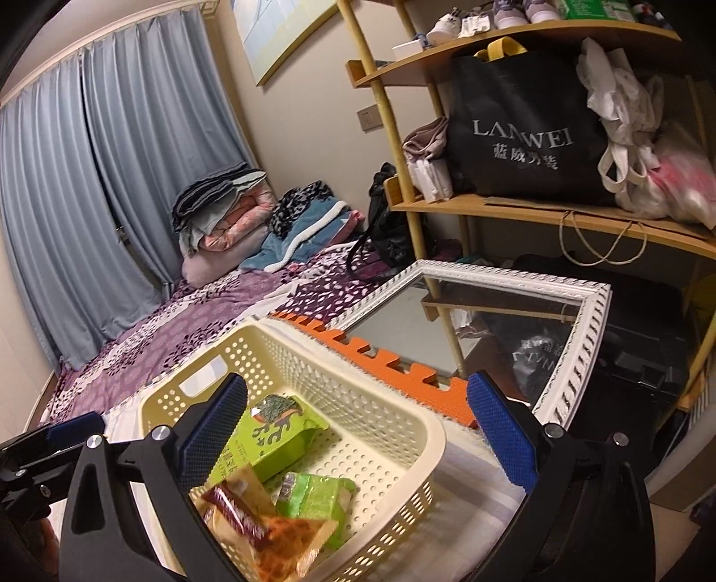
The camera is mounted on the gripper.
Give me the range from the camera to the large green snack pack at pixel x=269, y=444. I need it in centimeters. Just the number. 22.8
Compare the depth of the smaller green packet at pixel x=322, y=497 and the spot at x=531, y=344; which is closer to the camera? smaller green packet at pixel x=322, y=497
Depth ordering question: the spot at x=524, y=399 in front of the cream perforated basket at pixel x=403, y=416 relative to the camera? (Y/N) N
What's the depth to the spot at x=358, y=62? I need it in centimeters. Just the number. 44.9
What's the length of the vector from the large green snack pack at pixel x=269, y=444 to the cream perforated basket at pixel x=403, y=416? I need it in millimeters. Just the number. 151
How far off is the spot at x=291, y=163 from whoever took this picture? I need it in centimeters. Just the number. 137.8
